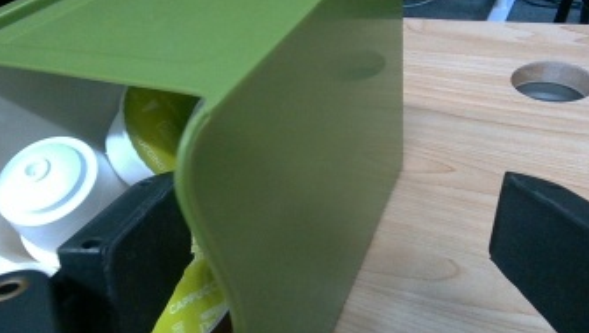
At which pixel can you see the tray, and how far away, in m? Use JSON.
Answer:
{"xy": [291, 186], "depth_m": 0.103}

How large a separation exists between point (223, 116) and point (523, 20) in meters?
1.788

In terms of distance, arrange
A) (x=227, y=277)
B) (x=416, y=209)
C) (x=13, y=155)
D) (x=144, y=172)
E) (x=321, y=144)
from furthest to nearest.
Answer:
(x=416, y=209) → (x=13, y=155) → (x=144, y=172) → (x=321, y=144) → (x=227, y=277)

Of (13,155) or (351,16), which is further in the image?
(13,155)

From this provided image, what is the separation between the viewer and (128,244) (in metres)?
0.067

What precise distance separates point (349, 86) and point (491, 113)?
6.34 inches

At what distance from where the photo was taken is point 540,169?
204 mm

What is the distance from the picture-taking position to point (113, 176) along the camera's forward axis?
14.9 centimetres

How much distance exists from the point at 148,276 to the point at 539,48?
322 millimetres

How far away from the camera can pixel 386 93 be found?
16.5 centimetres

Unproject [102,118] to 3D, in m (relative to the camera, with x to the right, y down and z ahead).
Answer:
(-0.094, -0.024, 0.190)

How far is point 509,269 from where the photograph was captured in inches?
3.55

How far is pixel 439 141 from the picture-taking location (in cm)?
23.6

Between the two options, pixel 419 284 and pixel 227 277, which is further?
pixel 419 284

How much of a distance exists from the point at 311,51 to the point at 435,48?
25.4 cm

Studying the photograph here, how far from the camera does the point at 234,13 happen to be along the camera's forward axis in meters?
0.093

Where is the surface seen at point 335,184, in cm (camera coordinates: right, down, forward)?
(1.4, 0.6, 13.2)

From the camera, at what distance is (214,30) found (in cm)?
9.9
